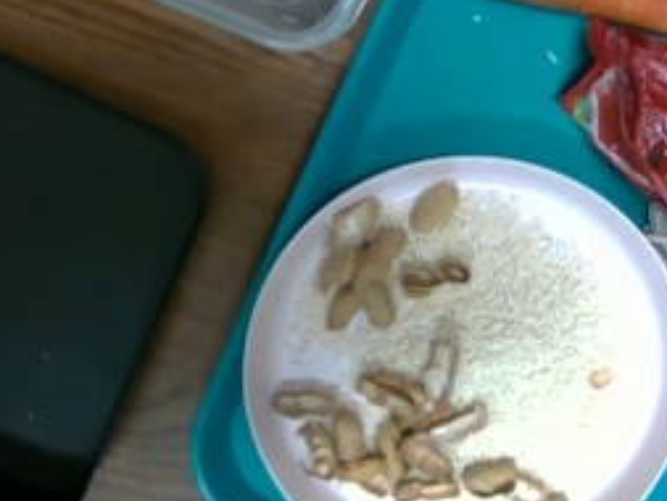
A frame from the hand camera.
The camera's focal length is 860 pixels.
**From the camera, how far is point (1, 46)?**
14.6 inches

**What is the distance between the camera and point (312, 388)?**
14.6 inches

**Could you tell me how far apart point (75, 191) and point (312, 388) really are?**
5.0 inches

